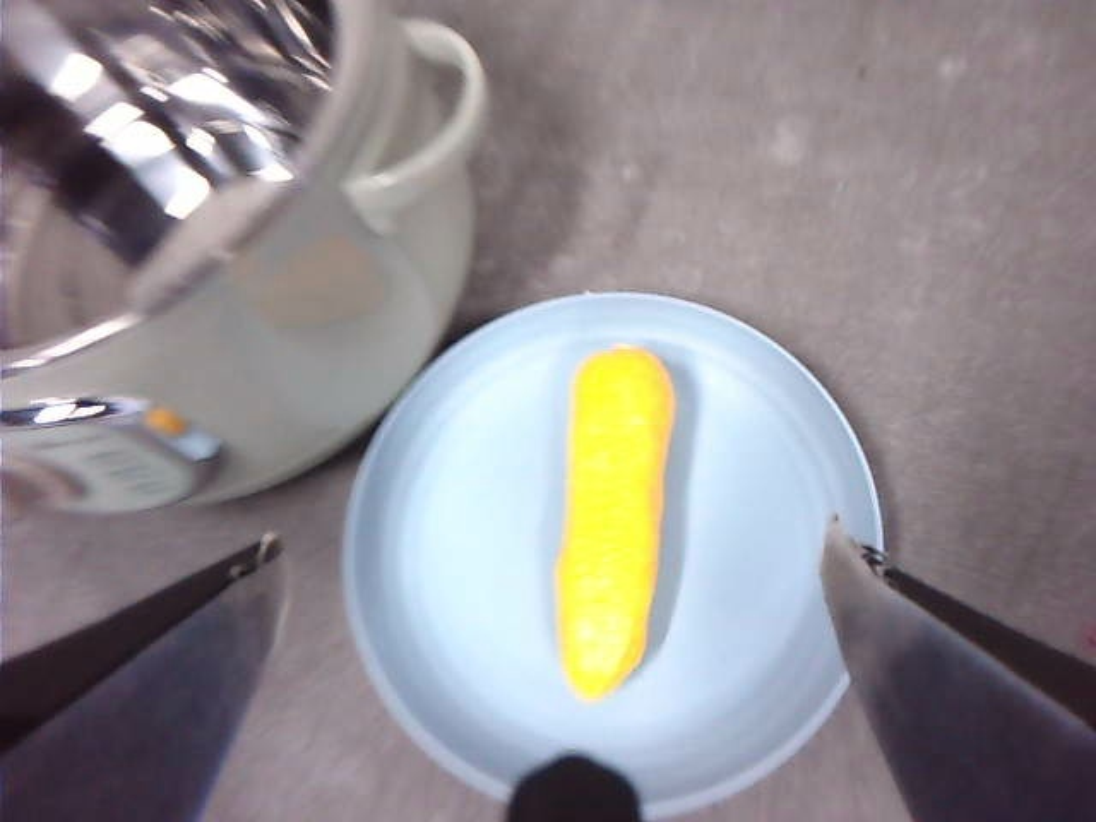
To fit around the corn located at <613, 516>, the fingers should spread 36 millimetres.
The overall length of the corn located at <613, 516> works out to 128 millimetres.
